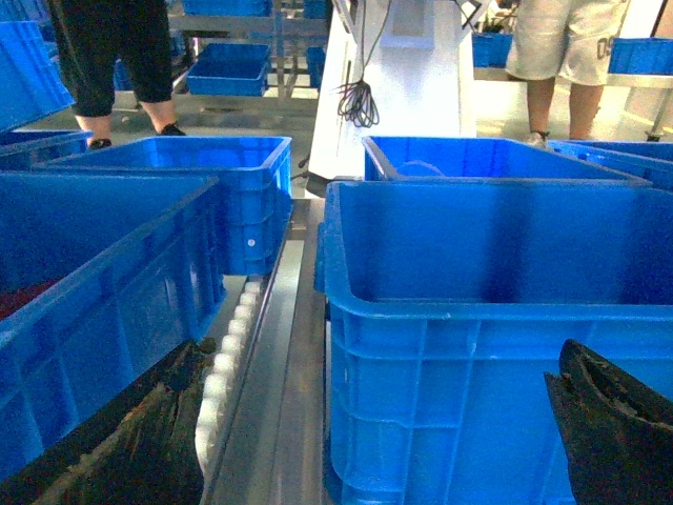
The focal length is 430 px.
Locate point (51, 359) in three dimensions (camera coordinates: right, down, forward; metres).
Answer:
(-0.160, 0.052, 0.227)

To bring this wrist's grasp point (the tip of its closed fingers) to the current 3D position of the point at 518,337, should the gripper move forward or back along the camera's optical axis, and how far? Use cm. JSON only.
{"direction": "forward", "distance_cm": 13.0}

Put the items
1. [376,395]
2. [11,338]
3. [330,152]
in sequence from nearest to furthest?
1. [11,338]
2. [376,395]
3. [330,152]

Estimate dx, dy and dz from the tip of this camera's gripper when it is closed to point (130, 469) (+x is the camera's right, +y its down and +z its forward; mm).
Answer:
(-44, 11, -32)

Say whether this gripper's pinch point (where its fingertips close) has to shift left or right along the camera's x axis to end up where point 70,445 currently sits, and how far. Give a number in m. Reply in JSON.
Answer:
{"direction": "left", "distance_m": 0.054}

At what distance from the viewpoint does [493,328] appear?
227mm

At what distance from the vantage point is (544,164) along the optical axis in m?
0.813

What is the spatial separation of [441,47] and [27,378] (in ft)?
4.160

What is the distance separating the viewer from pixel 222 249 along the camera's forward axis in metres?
0.601

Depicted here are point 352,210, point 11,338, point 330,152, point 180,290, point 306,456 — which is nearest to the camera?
point 11,338

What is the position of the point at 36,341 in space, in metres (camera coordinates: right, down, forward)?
(-0.160, 0.041, 0.218)

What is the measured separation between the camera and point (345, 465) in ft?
0.903

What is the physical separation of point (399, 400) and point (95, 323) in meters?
0.197

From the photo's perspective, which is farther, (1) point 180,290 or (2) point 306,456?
(1) point 180,290

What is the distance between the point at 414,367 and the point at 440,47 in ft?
3.925

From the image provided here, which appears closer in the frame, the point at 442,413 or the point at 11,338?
the point at 11,338

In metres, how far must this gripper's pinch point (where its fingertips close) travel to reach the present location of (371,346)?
0.132

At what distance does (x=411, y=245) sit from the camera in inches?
21.75

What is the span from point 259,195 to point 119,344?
1.083 ft

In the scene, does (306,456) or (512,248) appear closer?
(306,456)

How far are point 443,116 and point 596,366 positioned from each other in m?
1.282

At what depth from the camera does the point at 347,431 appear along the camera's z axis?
0.263 meters

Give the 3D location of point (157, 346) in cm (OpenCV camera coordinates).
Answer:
(-16.7, 7.4, 37.3)

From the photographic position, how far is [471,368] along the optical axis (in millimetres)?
236

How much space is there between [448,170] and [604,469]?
975mm

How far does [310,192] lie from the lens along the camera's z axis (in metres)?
1.299

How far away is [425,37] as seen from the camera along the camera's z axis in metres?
1.185
